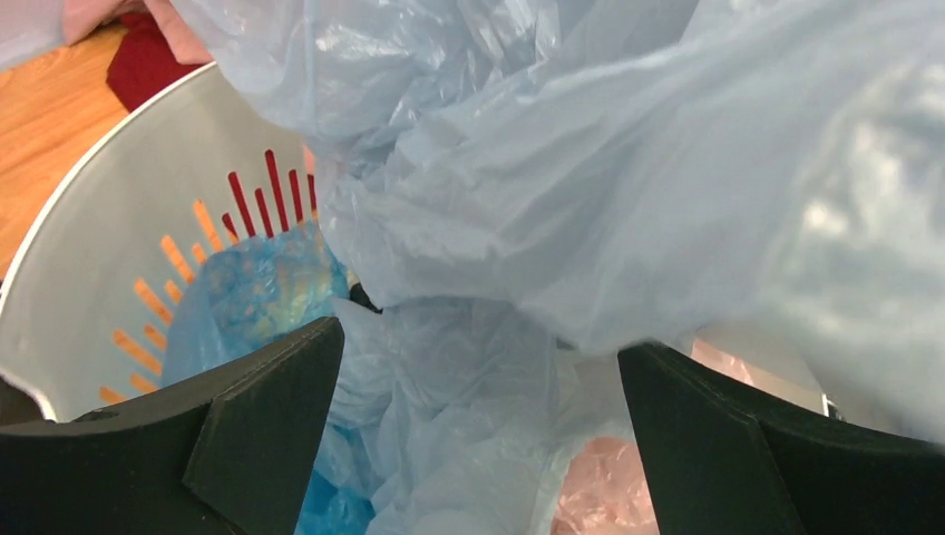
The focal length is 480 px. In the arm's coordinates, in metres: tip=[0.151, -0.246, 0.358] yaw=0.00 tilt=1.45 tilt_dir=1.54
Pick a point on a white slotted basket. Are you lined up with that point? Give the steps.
White slotted basket: at (192, 181)
Going straight down, the gripper lands at: (388, 492)
Gap right in the image ≈ -0.137 m
Gap up in the image ≈ 0.108 m
Image right, in the arm's axes = (cos(yaw), sin(yaw)) = (cos(0.00), sin(0.00)) = (1.000, 0.000)
Image up, in the arm's axes = (-sin(yaw), cos(yaw)) = (0.000, 1.000)
Move = gap right · image right + gap up · image up = -0.137 · (1.000, 0.000) + 0.108 · (0.000, 1.000) = (-0.137, 0.108) m
Target = tip + move = (0.151, -0.246) + (-0.137, 0.108) = (0.014, -0.138) m
Distance to move = √((-0.137)² + 0.108²) = 0.174 m
Lined up (within 0.02 m)? 0.174 ≥ 0.02, so no
